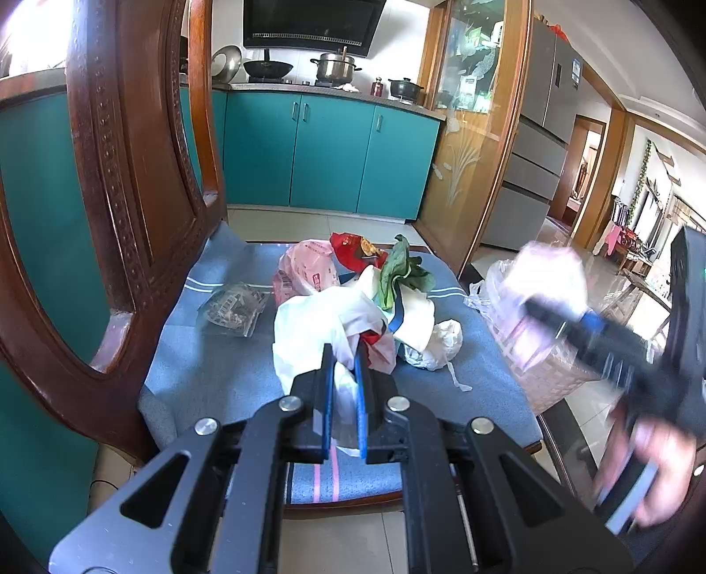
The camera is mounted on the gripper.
distance from camera to the surface at (462,324) (feet): 1.1
closest between the surface at (279,168) and the surface at (375,208): surface at (279,168)
the surface at (146,130)/the surface at (460,278) closer to camera: surface at (146,130)
depth at the surface at (305,129) (feet): 4.3
distance from camera to the surface at (488,86) (feet): 3.0
